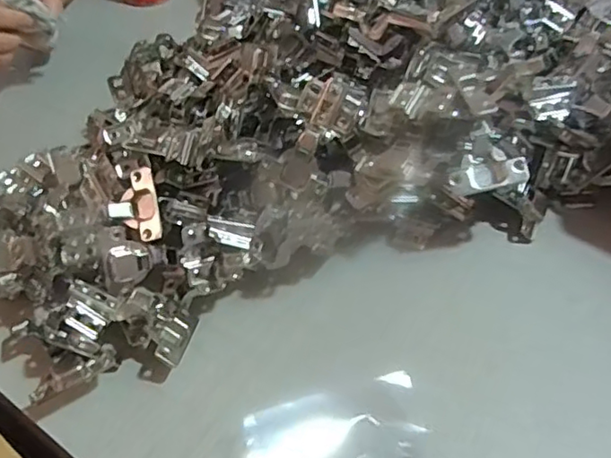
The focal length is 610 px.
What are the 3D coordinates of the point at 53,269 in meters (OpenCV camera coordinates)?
(-0.194, 0.032, 0.454)

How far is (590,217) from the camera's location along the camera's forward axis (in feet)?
1.83

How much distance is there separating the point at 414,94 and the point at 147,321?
27.5cm

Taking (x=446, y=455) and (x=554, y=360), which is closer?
(x=446, y=455)

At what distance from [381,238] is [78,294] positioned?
25.4cm

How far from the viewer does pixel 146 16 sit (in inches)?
32.91

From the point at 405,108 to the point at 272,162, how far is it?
114 mm

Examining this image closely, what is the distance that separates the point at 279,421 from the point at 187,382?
0.08 metres

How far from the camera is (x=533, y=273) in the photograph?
0.52 m

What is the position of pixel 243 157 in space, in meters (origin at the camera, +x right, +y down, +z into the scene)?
(-0.050, -0.056, 0.478)

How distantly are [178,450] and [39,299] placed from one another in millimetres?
158

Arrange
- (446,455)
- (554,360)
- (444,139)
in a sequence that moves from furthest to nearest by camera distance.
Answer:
(444,139), (554,360), (446,455)

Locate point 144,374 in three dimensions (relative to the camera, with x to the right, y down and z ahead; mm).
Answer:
(-118, 107, 437)

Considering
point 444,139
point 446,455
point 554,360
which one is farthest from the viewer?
point 444,139

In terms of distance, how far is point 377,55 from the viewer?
1.849 feet

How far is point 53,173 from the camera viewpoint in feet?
1.74

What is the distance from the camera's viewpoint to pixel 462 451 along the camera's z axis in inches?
15.89

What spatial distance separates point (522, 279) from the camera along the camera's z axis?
1.702ft

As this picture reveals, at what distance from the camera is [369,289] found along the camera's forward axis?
1.642 ft

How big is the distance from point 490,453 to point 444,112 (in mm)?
248

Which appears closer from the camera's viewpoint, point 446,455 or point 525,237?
point 446,455

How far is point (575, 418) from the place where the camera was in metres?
0.43
